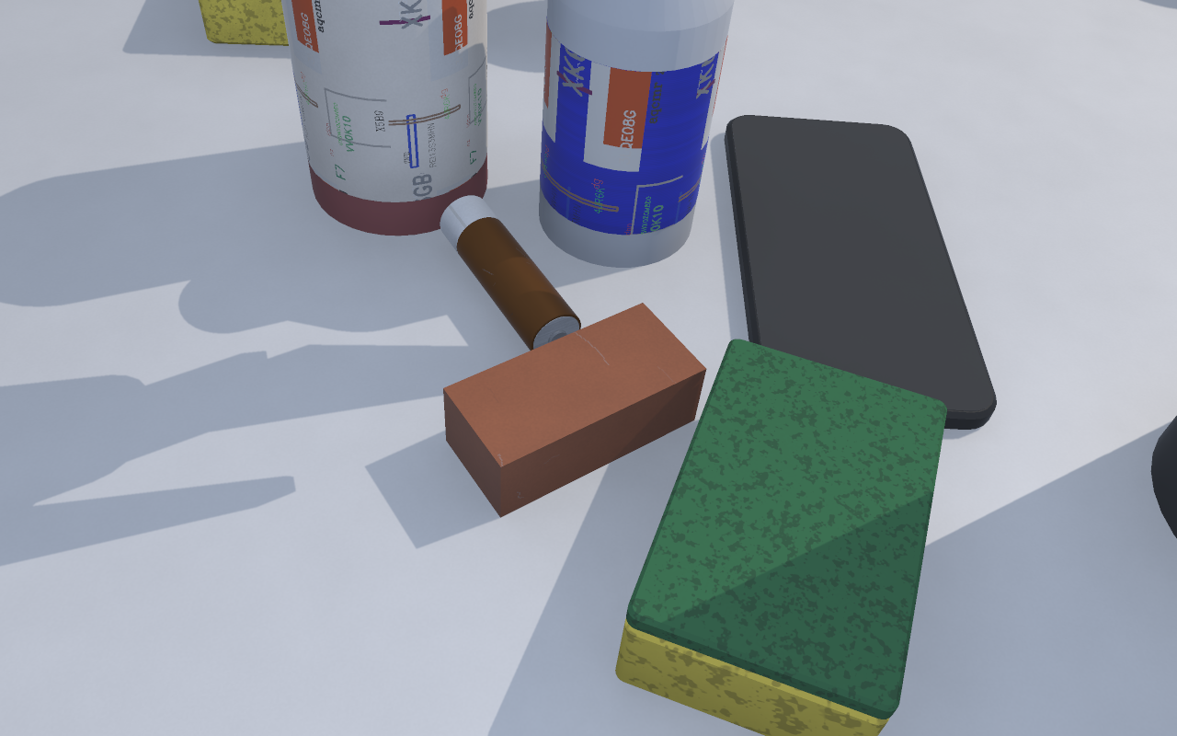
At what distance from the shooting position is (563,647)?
0.255 meters

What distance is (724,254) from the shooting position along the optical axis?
0.361 metres

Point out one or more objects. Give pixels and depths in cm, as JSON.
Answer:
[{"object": "sponge", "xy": [789, 550], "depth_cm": 23.8}, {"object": "block", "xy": [571, 407], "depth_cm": 27.7}]

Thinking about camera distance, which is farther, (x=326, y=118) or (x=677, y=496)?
(x=326, y=118)

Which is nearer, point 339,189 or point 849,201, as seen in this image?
point 339,189

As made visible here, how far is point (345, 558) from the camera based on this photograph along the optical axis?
267mm

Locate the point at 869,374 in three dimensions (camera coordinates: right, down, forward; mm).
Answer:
(88, 2, 314)

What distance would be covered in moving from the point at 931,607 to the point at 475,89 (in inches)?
8.35

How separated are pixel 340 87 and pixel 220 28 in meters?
0.145

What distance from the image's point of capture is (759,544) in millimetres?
239

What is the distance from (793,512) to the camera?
24.6 centimetres

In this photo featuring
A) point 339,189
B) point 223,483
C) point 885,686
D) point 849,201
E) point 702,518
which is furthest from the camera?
point 849,201

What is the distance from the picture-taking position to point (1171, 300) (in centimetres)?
36.1

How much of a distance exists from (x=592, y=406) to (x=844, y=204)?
0.491 feet

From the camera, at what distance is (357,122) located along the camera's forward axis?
0.321 metres

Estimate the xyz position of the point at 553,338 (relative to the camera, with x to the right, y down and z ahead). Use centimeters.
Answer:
(-1.1, -0.9, 31.2)

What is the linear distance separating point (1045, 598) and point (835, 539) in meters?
0.076

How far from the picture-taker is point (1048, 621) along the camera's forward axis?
27.0 cm
